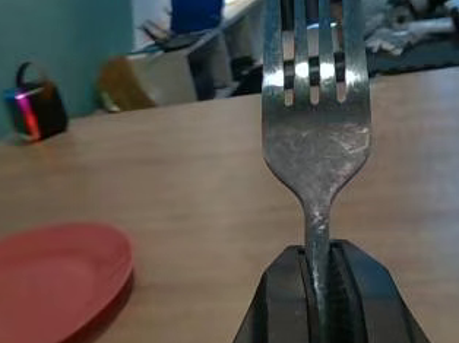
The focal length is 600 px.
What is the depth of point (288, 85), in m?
0.137
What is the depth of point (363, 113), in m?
0.121
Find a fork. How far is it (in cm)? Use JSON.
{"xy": [315, 120], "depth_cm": 12.4}
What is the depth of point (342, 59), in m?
0.128
